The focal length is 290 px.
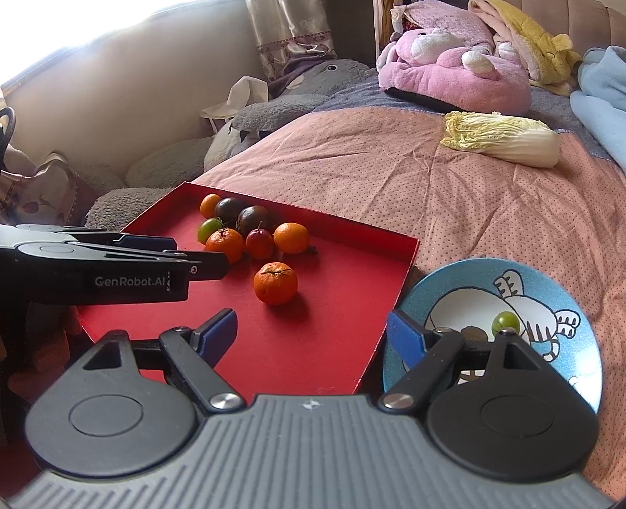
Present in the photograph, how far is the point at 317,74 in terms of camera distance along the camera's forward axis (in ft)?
3.894

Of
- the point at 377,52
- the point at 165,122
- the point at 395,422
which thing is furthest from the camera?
the point at 377,52

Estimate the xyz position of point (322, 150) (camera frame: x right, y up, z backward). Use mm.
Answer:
(16, 151, -451)

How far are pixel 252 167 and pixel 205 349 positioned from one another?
39.5 cm

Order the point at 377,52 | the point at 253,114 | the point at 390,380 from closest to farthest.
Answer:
the point at 390,380 < the point at 253,114 < the point at 377,52

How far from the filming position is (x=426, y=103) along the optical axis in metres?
0.527

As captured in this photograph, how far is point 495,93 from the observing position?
41.6 cm

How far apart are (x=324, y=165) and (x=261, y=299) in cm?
25.1

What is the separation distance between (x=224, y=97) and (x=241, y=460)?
5.112ft

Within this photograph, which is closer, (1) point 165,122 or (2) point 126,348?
(2) point 126,348

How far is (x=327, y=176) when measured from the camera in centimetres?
40.7

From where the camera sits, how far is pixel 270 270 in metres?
0.250

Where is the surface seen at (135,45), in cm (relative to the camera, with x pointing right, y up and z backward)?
(-75.9, 85.6, -85.5)

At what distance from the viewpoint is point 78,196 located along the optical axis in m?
0.681

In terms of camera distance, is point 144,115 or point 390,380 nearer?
point 390,380

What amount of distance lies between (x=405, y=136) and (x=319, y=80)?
0.897 meters

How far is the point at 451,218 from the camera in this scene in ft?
1.022

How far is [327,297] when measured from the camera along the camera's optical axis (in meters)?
0.262

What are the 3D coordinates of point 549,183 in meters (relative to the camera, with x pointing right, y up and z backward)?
(0.348, 0.090, -0.318)

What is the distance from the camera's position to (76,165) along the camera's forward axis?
839 millimetres

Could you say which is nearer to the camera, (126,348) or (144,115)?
(126,348)

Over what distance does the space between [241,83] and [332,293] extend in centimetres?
114.8

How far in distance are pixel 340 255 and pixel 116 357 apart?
0.243m
